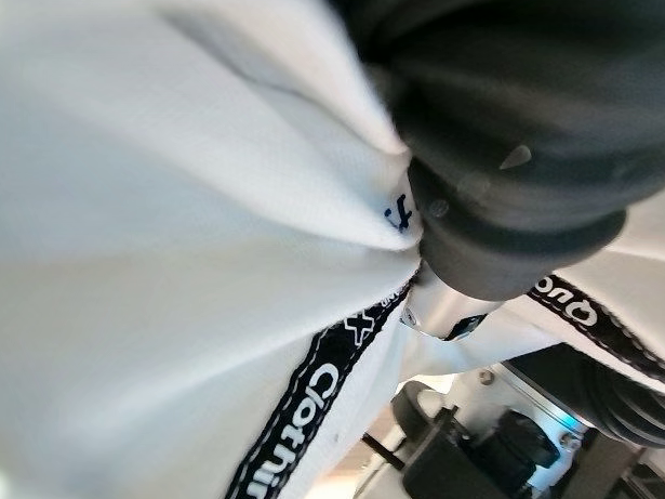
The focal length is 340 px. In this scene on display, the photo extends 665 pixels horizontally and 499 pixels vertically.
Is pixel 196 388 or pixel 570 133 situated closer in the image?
pixel 570 133

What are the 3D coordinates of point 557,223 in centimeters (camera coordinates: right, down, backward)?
(5.1, -0.6, -7.7)

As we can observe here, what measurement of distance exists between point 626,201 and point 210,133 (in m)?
0.091

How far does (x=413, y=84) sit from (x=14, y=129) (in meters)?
0.077

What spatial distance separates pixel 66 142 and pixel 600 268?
0.171 m

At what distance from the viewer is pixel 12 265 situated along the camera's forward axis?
0.242 ft

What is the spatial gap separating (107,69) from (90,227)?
0.106 ft

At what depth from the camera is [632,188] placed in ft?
0.226

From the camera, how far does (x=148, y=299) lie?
8.1 centimetres

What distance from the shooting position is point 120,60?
7.3 cm

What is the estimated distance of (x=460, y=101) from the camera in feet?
0.232

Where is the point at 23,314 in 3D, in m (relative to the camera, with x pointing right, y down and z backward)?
(-0.071, 0.015, -0.077)

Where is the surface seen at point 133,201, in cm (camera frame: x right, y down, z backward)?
(-4.3, -1.0, -7.5)

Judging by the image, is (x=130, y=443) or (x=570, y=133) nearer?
(x=570, y=133)

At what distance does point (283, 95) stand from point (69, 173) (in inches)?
1.88

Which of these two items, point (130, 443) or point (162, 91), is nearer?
point (162, 91)

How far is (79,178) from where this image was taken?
0.232ft

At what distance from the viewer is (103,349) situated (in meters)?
0.097

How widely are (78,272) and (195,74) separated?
2.02 inches

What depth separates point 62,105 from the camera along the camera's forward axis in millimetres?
67

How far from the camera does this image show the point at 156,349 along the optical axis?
89mm
